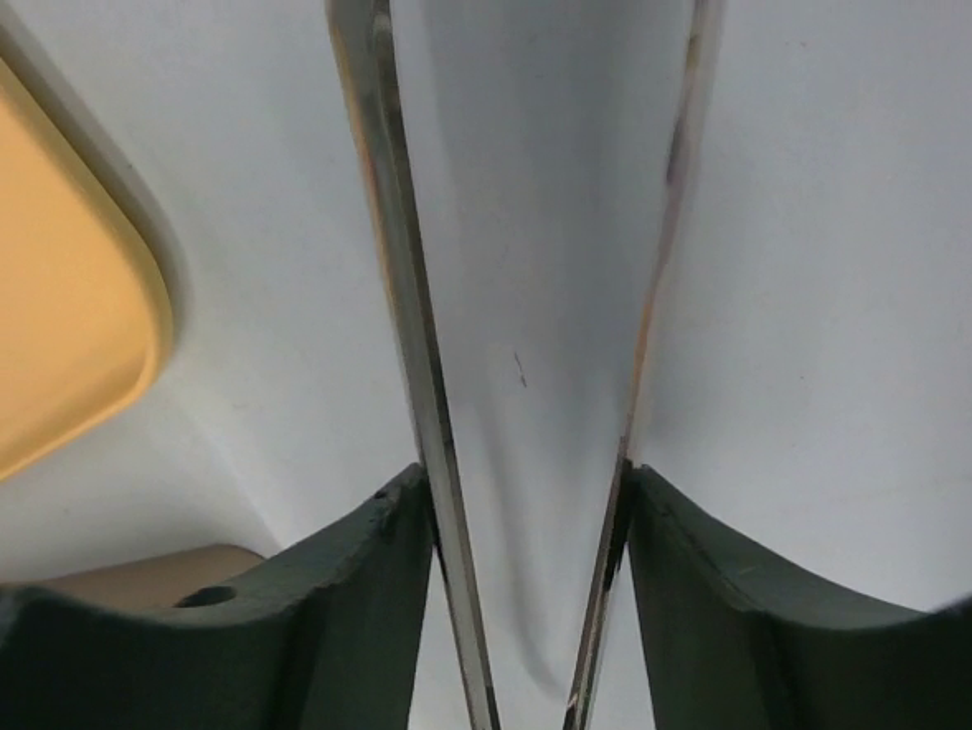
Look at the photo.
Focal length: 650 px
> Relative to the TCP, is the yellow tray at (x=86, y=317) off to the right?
No.
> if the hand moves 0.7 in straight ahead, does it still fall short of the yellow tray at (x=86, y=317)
Yes.
